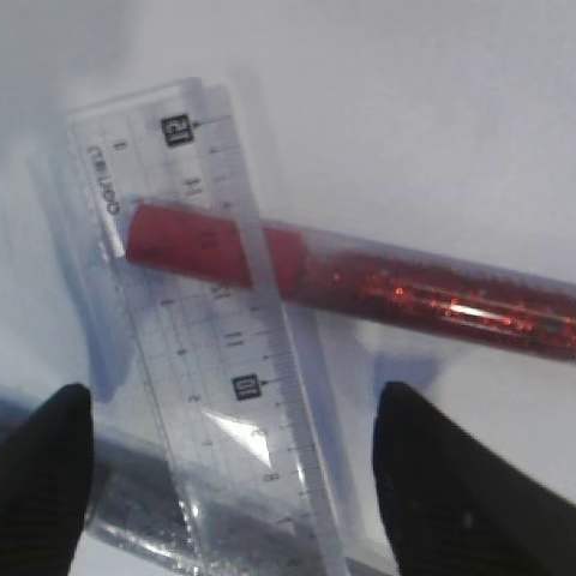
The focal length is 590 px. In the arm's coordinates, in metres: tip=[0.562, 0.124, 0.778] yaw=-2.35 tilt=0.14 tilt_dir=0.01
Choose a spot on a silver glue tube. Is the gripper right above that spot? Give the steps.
Silver glue tube: at (125, 511)
Going straight down, the gripper lands at: (232, 424)
Gap right in the image ≈ -0.023 m
Gap up in the image ≈ -0.023 m
Image right, in the arm's axes = (cos(yaw), sin(yaw)) = (cos(-2.35), sin(-2.35)) = (-0.703, -0.711)
Image up, in the arm's axes = (-sin(yaw), cos(yaw)) = (0.711, -0.703)
Move = gap right * image right + gap up * image up = -0.023 * (-0.703, -0.711) + (-0.023) * (0.711, -0.703) = (0.000, 0.033) m
Goal = tip + move = (0.562, 0.124) + (0.000, 0.033) = (0.562, 0.157) m
Distance to move = sqrt(0.000^2 + 0.033^2) = 0.033 m
Lined up (within 0.02 m)? 0.033 >= 0.02, so no
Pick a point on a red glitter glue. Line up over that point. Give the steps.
Red glitter glue: at (413, 289)
Going straight down, the gripper lands at: (232, 424)
Gap right in the image ≈ 0.034 m
Gap up in the image ≈ 0.028 m
Image right, in the arm's axes = (cos(yaw), sin(yaw)) = (cos(-2.35), sin(-2.35)) = (-0.703, -0.711)
Image up, in the arm's axes = (-sin(yaw), cos(yaw)) = (0.711, -0.703)
Move = gap right * image right + gap up * image up = 0.034 * (-0.703, -0.711) + 0.028 * (0.711, -0.703) = (-0.004, -0.044) m
Goal = tip + move = (0.562, 0.124) + (-0.004, -0.044) = (0.558, 0.080) m
Distance to move = sqrt((-0.004)^2 + (-0.044)^2) = 0.044 m
Lined up to begin with (within 0.02 m)? 0.044 >= 0.02, so no
